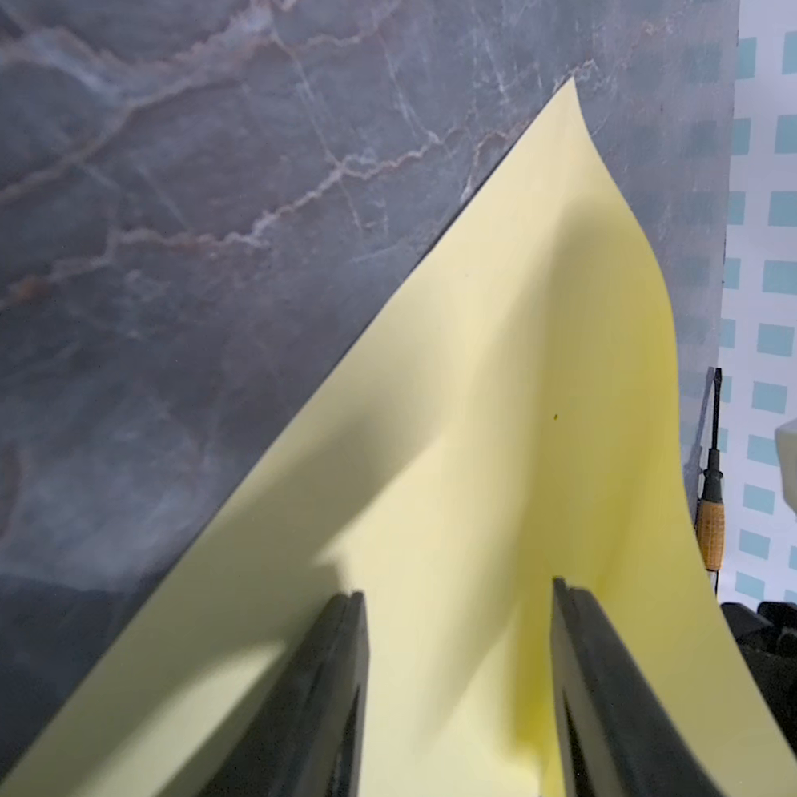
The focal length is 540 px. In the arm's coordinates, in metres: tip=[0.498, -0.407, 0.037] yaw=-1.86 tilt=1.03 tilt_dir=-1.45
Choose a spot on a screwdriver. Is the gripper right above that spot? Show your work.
Screwdriver: at (711, 516)
Where the gripper would land: (378, 596)
Error right in the picture ≈ 0.410 m
Error up in the picture ≈ -0.144 m (measured in the arm's xy plane; from this camera angle, the point appears above the landing spot)
Picture right, in the arm's axes = (cos(yaw), sin(yaw)) = (cos(-1.86), sin(-1.86)) = (-0.285, -0.958)
Picture up, in the arm's axes = (-sin(yaw), cos(yaw)) = (0.958, -0.285)
Move = error right × picture right + error up × picture up = 0.410 × (-0.285, -0.958) + (-0.144) × (0.958, -0.285) = (-0.255, -0.352) m
Target = tip + move = (0.498, -0.407) + (-0.255, -0.352) = (0.243, -0.759) m
Length of the move = √((-0.255)² + (-0.352)²) = 0.435 m
Lined up (within 0.02 m)? 0.435 ≥ 0.02, so no
